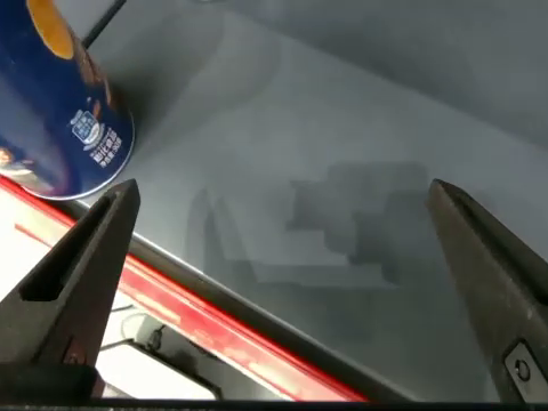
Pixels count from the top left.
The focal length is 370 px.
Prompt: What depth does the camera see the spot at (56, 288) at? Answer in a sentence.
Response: From where the picture was taken, the spot at (56, 288) is about 8.2cm away.

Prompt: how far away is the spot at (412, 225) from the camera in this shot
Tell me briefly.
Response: From the lens, the spot at (412, 225) is about 18.2cm away.

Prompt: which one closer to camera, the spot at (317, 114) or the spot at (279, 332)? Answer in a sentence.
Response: Of the two, the spot at (317, 114) and the spot at (279, 332), the one nearest the camera is the spot at (279, 332).

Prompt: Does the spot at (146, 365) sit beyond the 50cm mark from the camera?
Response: Yep

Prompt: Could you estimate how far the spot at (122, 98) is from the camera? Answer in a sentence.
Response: The camera sees the spot at (122, 98) at a depth of 20.1cm.

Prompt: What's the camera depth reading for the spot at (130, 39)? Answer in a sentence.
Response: The distance between the lens and the spot at (130, 39) is 21.7cm.

